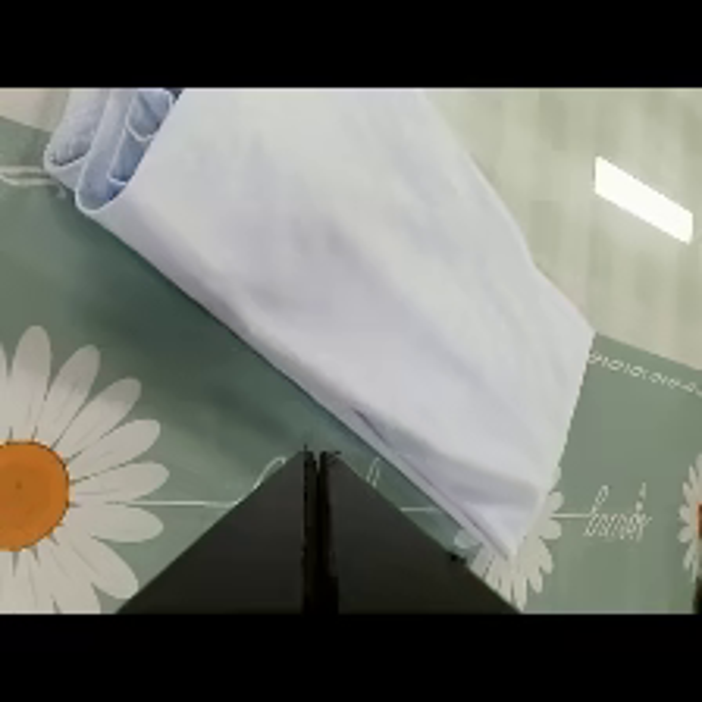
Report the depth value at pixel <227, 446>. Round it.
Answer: Approximately 33 cm.
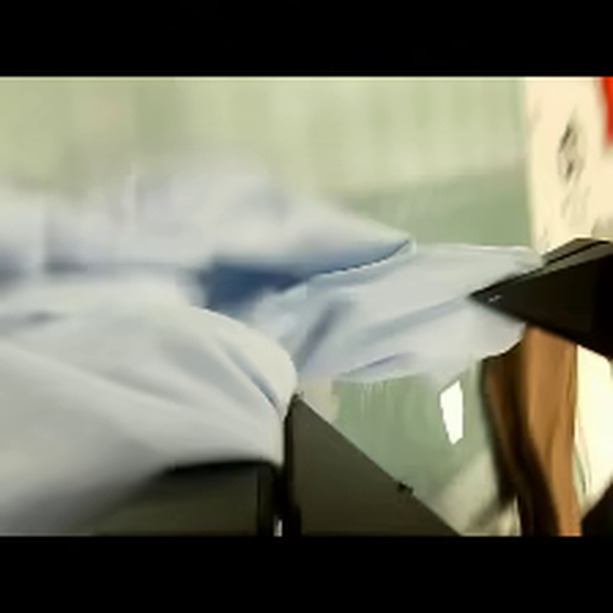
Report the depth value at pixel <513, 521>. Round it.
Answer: Approximately 67 cm.
